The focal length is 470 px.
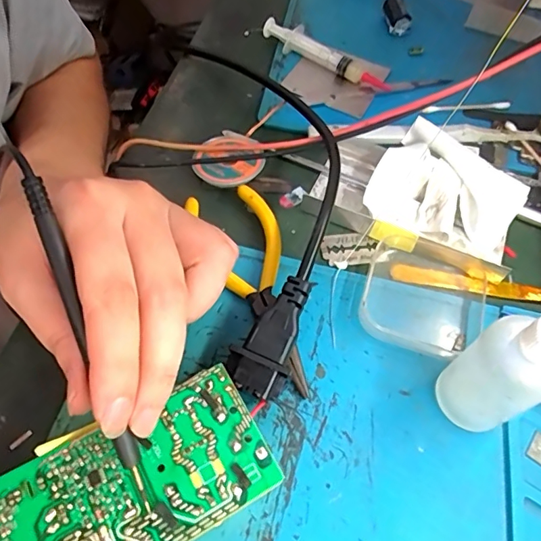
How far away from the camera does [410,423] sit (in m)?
0.231

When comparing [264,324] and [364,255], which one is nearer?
[264,324]

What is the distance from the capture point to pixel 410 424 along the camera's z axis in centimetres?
23.1

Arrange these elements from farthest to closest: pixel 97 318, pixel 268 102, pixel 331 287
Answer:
pixel 268 102
pixel 331 287
pixel 97 318

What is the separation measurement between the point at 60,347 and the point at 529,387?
181 millimetres

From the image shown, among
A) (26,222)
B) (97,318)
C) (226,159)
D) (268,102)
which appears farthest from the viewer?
(268,102)

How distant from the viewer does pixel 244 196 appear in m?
0.288

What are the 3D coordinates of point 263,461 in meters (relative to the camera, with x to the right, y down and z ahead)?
(-0.003, 0.079, 0.195)

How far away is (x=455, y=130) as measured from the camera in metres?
0.324

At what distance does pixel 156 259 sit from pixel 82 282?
28 mm

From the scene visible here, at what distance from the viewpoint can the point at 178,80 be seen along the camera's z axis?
0.357 m

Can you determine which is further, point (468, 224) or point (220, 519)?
point (468, 224)

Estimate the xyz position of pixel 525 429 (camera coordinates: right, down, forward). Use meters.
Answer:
(0.123, 0.077, 0.229)

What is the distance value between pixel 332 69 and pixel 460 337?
0.752 ft

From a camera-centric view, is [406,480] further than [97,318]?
Yes

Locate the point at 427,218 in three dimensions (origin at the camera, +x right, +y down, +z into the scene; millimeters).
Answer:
(97, -32, 294)

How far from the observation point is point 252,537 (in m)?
0.201

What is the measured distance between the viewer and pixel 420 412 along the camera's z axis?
9.28 inches

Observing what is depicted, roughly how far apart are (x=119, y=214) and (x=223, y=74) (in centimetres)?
22.2

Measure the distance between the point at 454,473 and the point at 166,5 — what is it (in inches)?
59.38

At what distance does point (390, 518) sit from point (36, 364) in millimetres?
180

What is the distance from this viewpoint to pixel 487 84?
0.367 metres

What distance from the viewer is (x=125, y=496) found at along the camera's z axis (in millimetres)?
184
